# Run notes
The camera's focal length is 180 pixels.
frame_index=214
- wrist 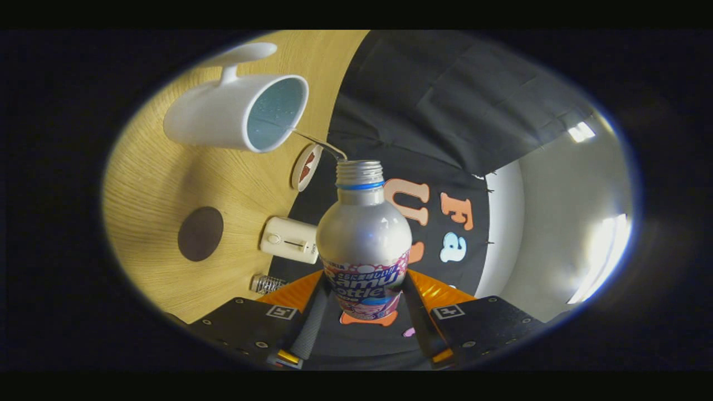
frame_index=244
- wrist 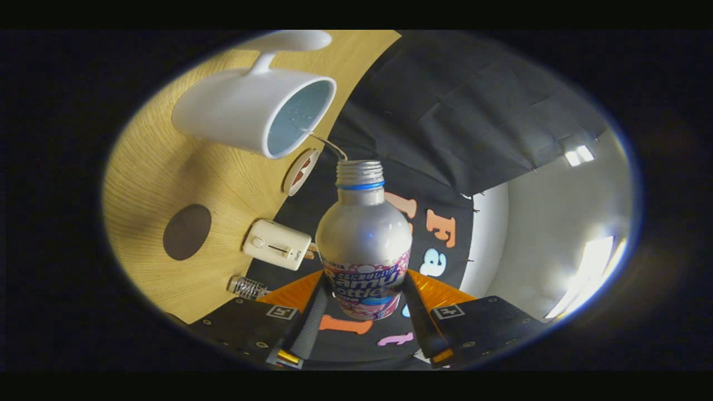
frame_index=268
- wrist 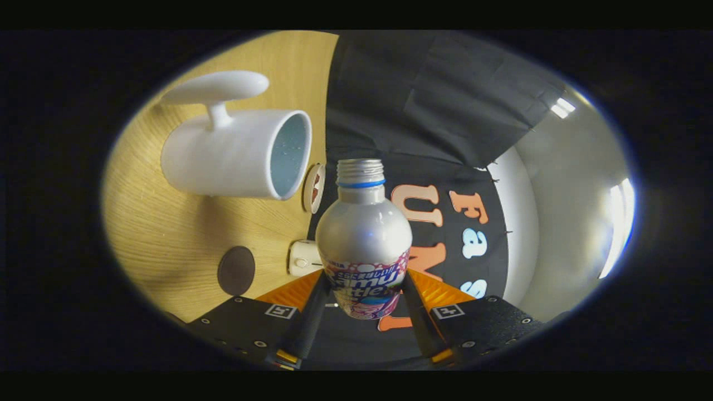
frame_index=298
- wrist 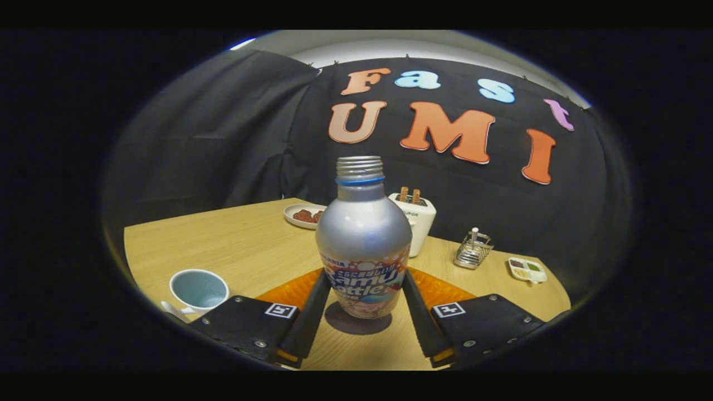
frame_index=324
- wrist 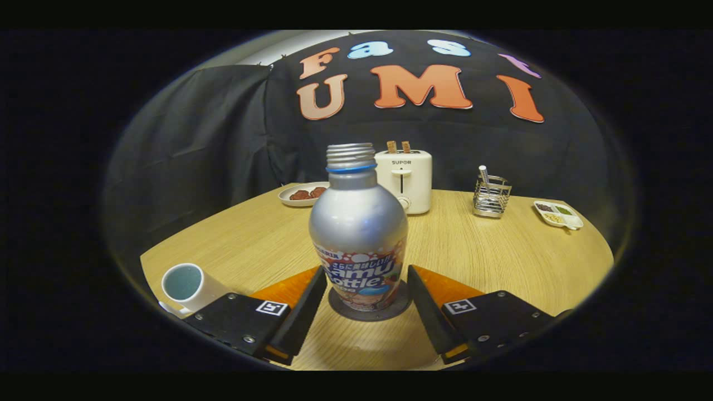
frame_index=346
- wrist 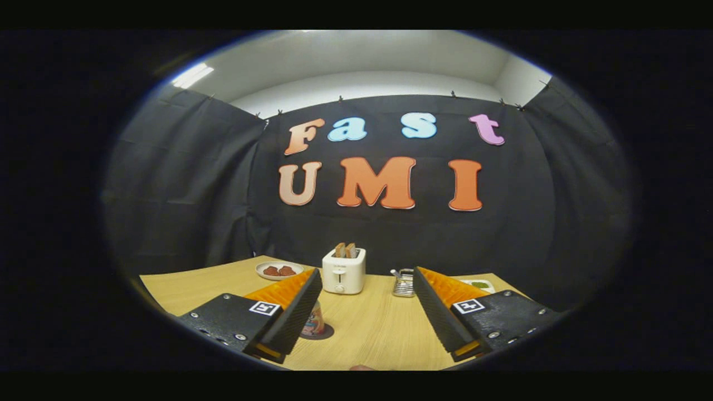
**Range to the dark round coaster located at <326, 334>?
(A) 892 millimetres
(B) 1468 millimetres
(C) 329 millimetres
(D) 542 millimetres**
C

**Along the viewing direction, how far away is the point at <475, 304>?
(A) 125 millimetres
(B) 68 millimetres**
B

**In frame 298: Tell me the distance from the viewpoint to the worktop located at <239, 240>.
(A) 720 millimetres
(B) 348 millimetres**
B

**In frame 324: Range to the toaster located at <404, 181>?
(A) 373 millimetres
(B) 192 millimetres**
A

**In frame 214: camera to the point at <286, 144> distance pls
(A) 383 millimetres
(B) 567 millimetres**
A

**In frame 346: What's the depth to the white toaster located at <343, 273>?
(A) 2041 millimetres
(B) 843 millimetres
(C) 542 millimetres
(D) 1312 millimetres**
C

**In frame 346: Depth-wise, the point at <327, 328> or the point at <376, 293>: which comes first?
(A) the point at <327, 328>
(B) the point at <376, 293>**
A

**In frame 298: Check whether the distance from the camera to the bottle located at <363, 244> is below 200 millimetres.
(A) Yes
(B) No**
A

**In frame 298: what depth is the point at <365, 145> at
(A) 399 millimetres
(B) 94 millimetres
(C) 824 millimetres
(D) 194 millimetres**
C

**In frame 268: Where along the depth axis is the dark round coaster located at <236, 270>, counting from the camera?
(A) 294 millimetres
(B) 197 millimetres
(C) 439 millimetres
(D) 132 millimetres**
B

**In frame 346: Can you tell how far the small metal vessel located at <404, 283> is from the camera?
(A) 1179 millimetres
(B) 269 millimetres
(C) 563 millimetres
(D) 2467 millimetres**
C

